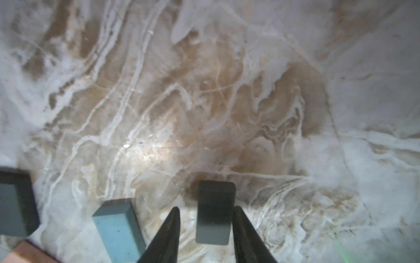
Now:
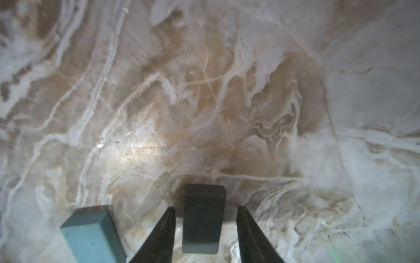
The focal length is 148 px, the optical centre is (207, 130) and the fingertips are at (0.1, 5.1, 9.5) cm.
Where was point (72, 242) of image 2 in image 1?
[101, 229]
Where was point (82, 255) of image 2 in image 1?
[109, 241]
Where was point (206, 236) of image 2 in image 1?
[217, 228]
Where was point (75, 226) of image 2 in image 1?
[104, 215]
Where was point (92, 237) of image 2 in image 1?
[118, 226]
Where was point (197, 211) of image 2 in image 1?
[209, 205]
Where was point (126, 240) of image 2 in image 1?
[146, 230]
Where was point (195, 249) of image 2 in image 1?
[207, 240]
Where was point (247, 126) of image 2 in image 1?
[254, 128]
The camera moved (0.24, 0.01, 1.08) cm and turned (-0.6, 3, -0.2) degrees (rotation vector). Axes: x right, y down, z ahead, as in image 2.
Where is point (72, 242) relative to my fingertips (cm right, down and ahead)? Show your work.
Same point in image 1: (101, 229)
Lens distortion: small
Without the rotation = (101, 229) rotated by (0.6, -3, 0.2) degrees = (89, 230)
Shift in x = 89 - 72 = 17 px
Pixels from centre = 89 - 207 = -118 px
Depth = (focal length * move right - pixels from centre * move ahead) / shift = (148 * 0.24 - (-118) * 1.08) / 17 = (35.52 - (-127.44)) / 17 = 162.96 / 17 = 9.6 cm
Right of the camera: about -8.8 cm
Down from the camera: about 6.7 cm
From the fingertips = (right, down, depth) - fingertips = (-8.8, 6.7, 9.6) - (0.1, 5.1, 9.5) = (-8.9, 1.6, 0.1) cm
Between the fingers? no
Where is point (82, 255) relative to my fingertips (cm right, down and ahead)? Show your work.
Same point in image 1: (109, 241)
Lens distortion: small
Without the rotation = (109, 241) rotated by (0.6, -3, 0.2) degrees = (98, 242)
Shift in x = 98 - 82 = 16 px
Pixels from centre = 98 - 207 = -109 px
Depth = (focal length * move right - pixels from centre * move ahead) / shift = (148 * 0.24 - (-109) * 1.08) / 16 = (35.52 - (-117.72)) / 16 = 153.24 / 16 = 9.6 cm
Right of the camera: about -8.2 cm
Down from the camera: about 7.6 cm
From the fingertips = (right, down, depth) - fingertips = (-8.2, 7.6, 9.6) - (0.1, 5.1, 9.5) = (-8.3, 2.5, 0.1) cm
Between the fingers? no
